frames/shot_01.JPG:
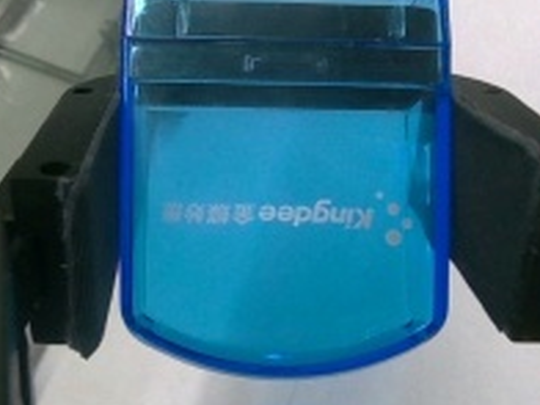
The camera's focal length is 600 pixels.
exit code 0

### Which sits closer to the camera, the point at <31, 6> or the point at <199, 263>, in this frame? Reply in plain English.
The point at <199, 263> sits closer.

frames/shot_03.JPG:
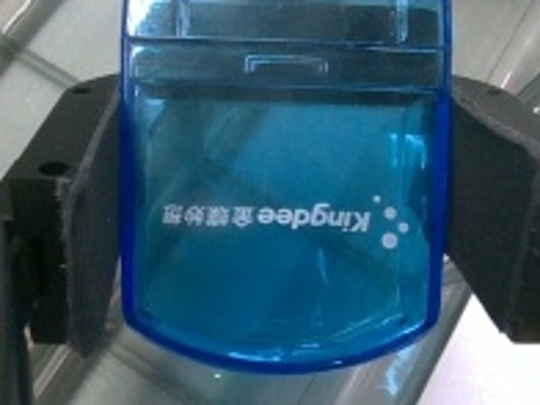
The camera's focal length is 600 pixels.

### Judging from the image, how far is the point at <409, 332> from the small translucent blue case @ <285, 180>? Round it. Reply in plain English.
That's roughly 3 cm.

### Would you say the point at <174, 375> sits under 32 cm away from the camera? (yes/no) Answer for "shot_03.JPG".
yes

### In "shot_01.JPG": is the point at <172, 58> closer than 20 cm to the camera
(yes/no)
yes

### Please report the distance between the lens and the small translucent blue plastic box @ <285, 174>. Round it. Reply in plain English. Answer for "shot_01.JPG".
The small translucent blue plastic box @ <285, 174> sits about 9 cm away.

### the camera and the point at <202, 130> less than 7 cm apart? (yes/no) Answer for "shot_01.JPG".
no

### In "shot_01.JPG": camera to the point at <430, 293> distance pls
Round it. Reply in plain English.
Estimated at 9 cm.

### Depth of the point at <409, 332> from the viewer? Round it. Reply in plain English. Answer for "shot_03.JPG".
10 cm from the camera.

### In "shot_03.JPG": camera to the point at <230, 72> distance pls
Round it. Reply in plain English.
I'd estimate 10 cm.

